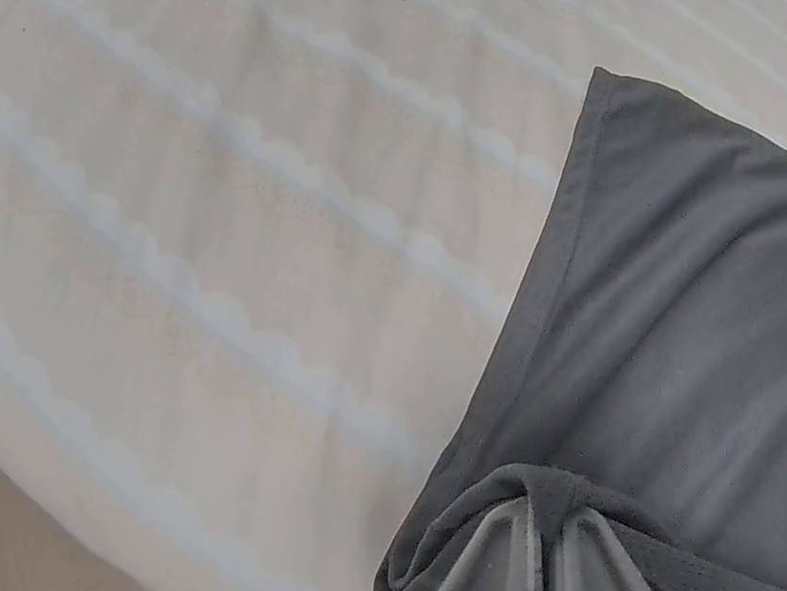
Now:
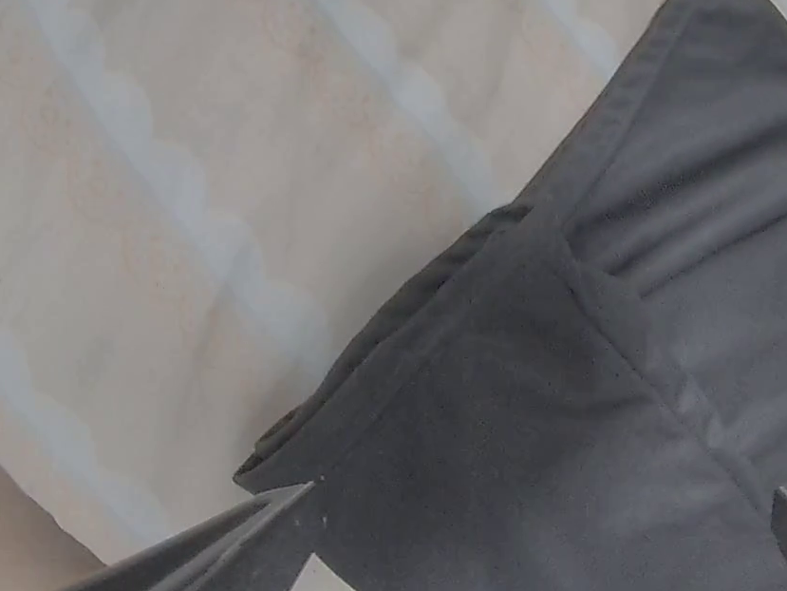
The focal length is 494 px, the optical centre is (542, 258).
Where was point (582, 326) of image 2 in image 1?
[591, 374]
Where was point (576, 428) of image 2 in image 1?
[612, 450]
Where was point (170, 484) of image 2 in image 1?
[322, 569]
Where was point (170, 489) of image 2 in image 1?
[323, 573]
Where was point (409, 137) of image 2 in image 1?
[428, 280]
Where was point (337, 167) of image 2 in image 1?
[385, 315]
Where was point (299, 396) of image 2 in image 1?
[402, 479]
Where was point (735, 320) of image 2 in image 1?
[715, 334]
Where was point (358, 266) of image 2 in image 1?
[419, 377]
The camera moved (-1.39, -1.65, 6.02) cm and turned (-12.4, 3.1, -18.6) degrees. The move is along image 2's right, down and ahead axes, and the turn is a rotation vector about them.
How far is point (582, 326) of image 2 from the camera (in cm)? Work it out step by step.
Same point in image 1: (591, 374)
Lens distortion: small
Corrected for the turn = (591, 374) rotated by (12.4, -3.1, 18.6) degrees = (542, 272)
Disparity in y = 272 - 326 = -54 px
Pixels from centre = 272 - 258 = 14 px
Depth = (focal length * move down - pixels from centre * move ahead) / disparity = (494 * (-1.65) - 14 * 6.02) / (-54) = (-815.1 - 84.28) / (-54) = -899.38 / (-54) = 16.7 cm
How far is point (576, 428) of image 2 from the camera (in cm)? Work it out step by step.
Same point in image 1: (612, 450)
Lens distortion: too large to triangulate
Estimated depth ~ 16.7 cm
